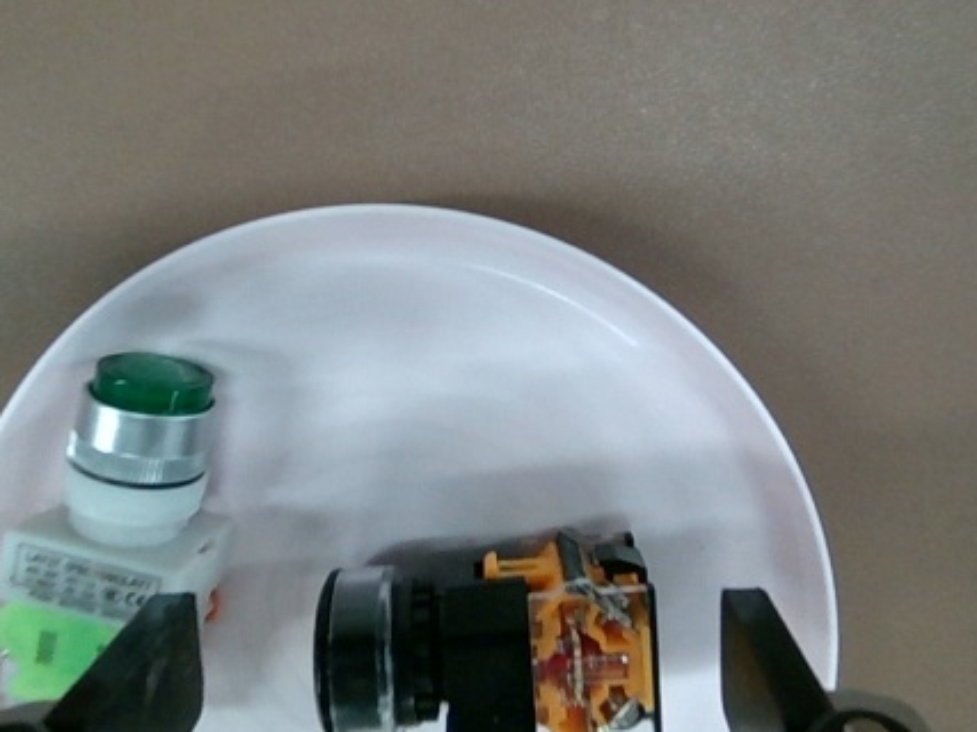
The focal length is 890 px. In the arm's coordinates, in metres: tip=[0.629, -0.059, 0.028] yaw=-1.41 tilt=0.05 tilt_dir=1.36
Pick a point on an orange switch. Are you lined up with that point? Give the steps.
Orange switch: pixel (509, 648)
Spot straight below the gripper: (475, 530)
Error right in the picture ≈ 0.009 m
Error up in the picture ≈ -0.014 m
Picture right, in the arm's axes = (cos(yaw), sin(yaw)) = (cos(-1.41), sin(-1.41)) = (0.160, -0.987)
Picture up, in the arm's axes = (-sin(yaw), cos(yaw)) = (0.987, 0.160)
Move = error right × picture right + error up × picture up = 0.009 × (0.160, -0.987) + (-0.014) × (0.987, 0.160) = (-0.012, -0.011) m
Goal = tip + move = (0.629, -0.059) + (-0.012, -0.011) = (0.617, -0.070) m
Length of the move = √((-0.012)² + (-0.011)²) = 0.016 m
Lined up (within 0.02 m)? 0.016 < 0.02, so yes
